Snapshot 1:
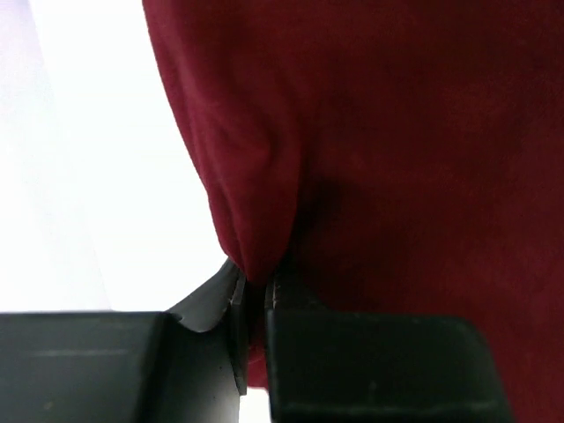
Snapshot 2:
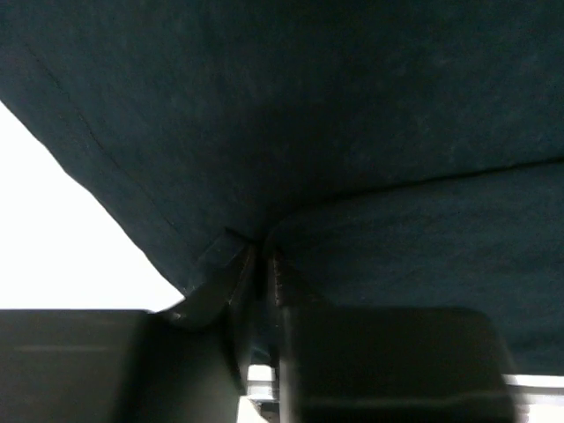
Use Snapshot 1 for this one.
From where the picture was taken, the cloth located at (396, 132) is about 3.6 inches away.
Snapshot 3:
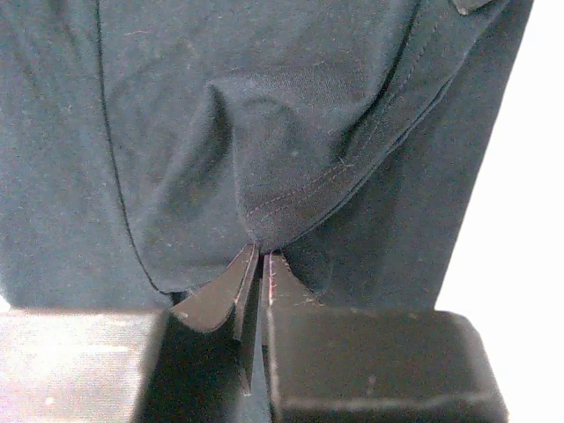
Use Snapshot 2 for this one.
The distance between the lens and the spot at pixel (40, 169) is 5.6 inches.
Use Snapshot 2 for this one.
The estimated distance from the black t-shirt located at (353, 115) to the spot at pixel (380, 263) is 2.6 inches.
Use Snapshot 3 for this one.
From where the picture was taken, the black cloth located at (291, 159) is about 6.1 inches away.
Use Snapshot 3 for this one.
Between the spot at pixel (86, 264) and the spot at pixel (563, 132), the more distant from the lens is the spot at pixel (86, 264).
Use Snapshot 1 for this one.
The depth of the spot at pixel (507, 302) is 3.9 inches.
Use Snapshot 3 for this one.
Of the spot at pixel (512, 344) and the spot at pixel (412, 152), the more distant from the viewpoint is the spot at pixel (512, 344).
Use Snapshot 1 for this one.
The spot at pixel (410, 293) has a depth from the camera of 4.2 inches.
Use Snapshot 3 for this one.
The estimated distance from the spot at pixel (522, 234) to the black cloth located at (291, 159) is 5.0 inches.
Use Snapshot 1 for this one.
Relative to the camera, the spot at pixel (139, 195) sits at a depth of 7.3 inches.
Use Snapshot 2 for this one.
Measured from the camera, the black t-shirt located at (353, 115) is 4.1 inches away.
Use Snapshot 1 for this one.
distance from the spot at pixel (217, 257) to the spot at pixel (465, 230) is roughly 4.5 inches
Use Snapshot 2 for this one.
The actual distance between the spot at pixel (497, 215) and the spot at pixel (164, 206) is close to 5.0 inches.
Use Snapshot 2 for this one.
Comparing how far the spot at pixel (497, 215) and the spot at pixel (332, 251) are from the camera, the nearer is the spot at pixel (497, 215).
